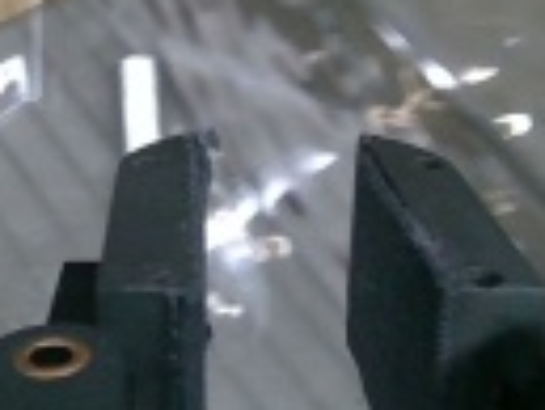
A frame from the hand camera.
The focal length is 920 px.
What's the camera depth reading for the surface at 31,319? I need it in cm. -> That's 19 centimeters.
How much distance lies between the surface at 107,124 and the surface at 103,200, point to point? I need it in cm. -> About 2 centimeters apart.
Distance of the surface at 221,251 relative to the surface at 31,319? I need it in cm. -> The distance is about 4 centimeters.
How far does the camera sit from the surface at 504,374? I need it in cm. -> Close to 8 centimeters.
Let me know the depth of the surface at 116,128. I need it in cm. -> About 21 centimeters from the camera.
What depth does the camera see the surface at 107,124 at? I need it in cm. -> Close to 21 centimeters.
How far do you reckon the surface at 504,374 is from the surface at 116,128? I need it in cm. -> 15 centimeters
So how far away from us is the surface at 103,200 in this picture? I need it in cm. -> Its depth is about 20 centimeters.
